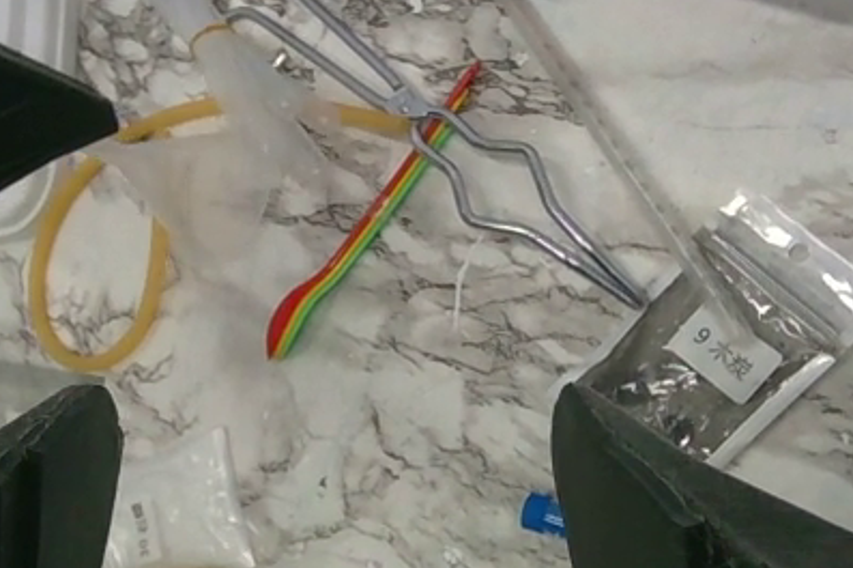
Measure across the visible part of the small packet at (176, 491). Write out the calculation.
True span ≈ 4.9 cm
Edges: (175, 447), (179, 563)
Span in pixels = √((179 - 175)² + (563 - 447)²) = 116 px
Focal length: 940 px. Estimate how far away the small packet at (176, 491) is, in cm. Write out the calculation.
Distance from the camera = focal length × true span / span in pixels = 940 × 4.9 / 116 = 39.7 cm
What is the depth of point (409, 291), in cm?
36.1
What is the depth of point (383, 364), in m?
0.363
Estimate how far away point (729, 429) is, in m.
0.291
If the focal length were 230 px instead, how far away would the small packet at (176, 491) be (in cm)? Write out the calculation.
Distance from the camera = focal length × true span / span in pixels = 230 × 4.9 / 116 = 9.7 cm
